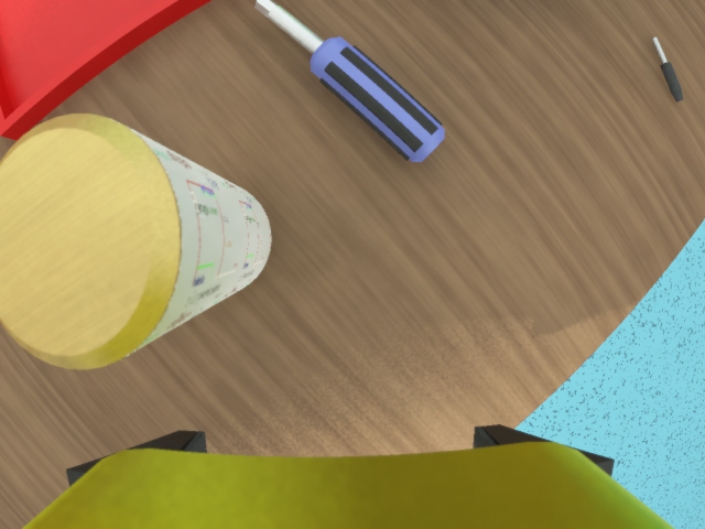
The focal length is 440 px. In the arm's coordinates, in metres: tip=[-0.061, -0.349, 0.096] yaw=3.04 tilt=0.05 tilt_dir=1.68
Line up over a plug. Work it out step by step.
Plug: at (669, 73)
Spot straight below the gripper: (337, 387)
Error right in the image ~ 0.206 m
Error up in the image ~ 0.172 m
Image right, in the arm's axes = (cos(yaw), sin(yaw)) = (cos(3.04), sin(3.04)) = (-0.995, 0.101)
Image up, in the arm's axes = (-sin(yaw), cos(yaw)) = (-0.101, -0.995)
Move = error right * image right + error up * image up = 0.206 * (-0.995, 0.101) + 0.172 * (-0.101, -0.995) = (-0.222, -0.150) m
Target = tip + move = (-0.061, -0.349) + (-0.222, -0.150) = (-0.283, -0.499) m
Distance to move = sqrt((-0.222)**2 + (-0.150)**2) = 0.268 m
Already lined up (within 0.02 m)? 0.268 >= 0.02, so no
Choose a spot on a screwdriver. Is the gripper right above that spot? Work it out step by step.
Screwdriver: at (364, 88)
Spot straight below the gripper: (337, 387)
Error right in the image ~ 0.015 m
Error up in the image ~ 0.138 m
Image right, in the arm's axes = (cos(yaw), sin(yaw)) = (cos(3.04), sin(3.04)) = (-0.995, 0.101)
Image up, in the arm's axes = (-sin(yaw), cos(yaw)) = (-0.101, -0.995)
Move = error right * image right + error up * image up = 0.015 * (-0.995, 0.101) + 0.138 * (-0.101, -0.995) = (-0.029, -0.136) m
Target = tip + move = (-0.061, -0.349) + (-0.029, -0.136) = (-0.090, -0.485) m
Distance to move = sqrt((-0.029)**2 + (-0.136)**2) = 0.139 m
Lined up (within 0.02 m)? 0.139 >= 0.02, so no
